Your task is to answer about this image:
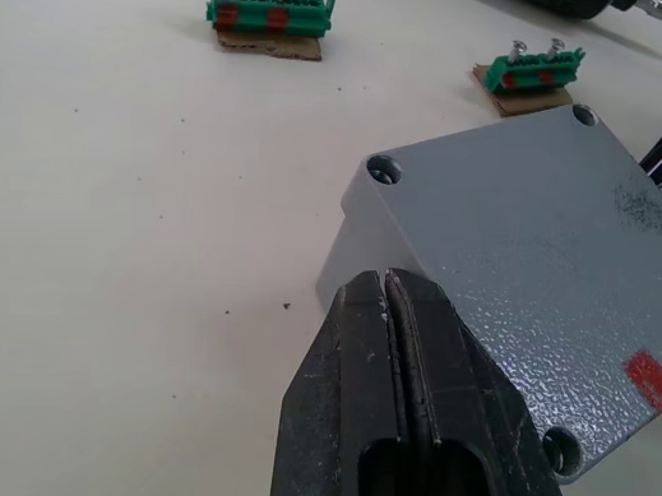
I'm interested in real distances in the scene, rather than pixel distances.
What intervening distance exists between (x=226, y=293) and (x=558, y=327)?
0.083 meters

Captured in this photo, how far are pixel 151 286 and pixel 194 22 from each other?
11.1 cm

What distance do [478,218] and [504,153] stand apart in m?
0.022

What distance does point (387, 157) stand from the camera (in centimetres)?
10.9

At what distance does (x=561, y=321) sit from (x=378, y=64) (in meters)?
0.141

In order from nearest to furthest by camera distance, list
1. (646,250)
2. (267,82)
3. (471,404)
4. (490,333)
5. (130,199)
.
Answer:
(471,404), (490,333), (646,250), (130,199), (267,82)

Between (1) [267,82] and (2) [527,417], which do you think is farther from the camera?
(1) [267,82]

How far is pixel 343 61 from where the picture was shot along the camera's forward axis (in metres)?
0.200

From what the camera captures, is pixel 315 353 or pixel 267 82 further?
pixel 267 82

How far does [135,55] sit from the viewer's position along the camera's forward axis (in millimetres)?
173

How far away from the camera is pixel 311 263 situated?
150 millimetres

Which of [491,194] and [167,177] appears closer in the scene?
[491,194]

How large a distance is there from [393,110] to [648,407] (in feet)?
0.444

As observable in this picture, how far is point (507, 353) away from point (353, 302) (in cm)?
3.1

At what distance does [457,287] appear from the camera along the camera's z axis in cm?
9.7

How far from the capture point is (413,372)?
0.222 ft

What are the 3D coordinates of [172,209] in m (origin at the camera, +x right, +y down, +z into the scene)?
(-0.046, -0.011, 0.146)

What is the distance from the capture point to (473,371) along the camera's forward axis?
0.069m

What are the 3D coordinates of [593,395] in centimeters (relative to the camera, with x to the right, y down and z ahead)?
(4.9, 2.7, 9.2)

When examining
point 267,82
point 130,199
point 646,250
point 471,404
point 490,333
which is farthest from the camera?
point 267,82

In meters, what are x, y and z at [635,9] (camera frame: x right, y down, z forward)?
(0.182, -0.143, 0.294)

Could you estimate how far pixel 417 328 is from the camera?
0.076 meters

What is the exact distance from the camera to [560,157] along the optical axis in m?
0.124
